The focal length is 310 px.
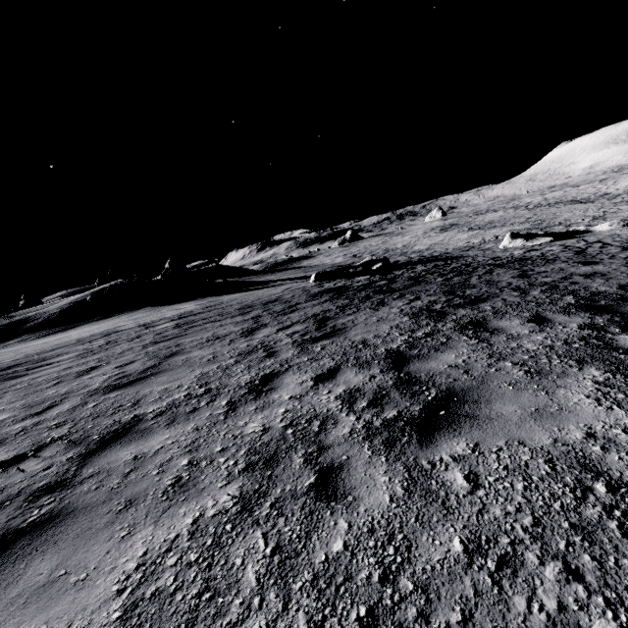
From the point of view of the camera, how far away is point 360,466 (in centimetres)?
274

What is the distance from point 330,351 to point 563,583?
459 centimetres

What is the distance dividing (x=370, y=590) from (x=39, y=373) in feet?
36.4

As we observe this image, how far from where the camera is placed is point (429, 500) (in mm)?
2252

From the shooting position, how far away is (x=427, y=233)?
234 ft

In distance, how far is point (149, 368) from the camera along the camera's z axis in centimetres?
717

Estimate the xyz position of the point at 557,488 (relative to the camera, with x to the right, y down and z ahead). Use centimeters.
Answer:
(168, 120, 216)

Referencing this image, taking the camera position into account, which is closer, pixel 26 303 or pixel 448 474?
pixel 448 474

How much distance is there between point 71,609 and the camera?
193 cm

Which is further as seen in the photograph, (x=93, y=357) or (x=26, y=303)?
(x=26, y=303)

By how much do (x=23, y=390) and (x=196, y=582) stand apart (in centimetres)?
829

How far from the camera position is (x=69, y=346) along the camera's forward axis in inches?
518

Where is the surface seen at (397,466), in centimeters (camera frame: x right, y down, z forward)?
(71, 129, 265)

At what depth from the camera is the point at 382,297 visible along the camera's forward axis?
36.1 feet

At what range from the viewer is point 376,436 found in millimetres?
3137

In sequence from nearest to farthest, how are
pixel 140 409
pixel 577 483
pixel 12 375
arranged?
pixel 577 483, pixel 140 409, pixel 12 375

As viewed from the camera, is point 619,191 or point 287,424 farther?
point 619,191

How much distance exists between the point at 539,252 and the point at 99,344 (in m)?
22.6

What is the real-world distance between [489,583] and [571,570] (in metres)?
0.43

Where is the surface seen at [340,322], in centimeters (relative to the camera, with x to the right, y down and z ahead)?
(72, 22, 832)

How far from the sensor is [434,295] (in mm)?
9789

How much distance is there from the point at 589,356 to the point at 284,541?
4284mm

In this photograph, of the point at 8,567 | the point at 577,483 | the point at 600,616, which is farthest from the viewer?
the point at 8,567
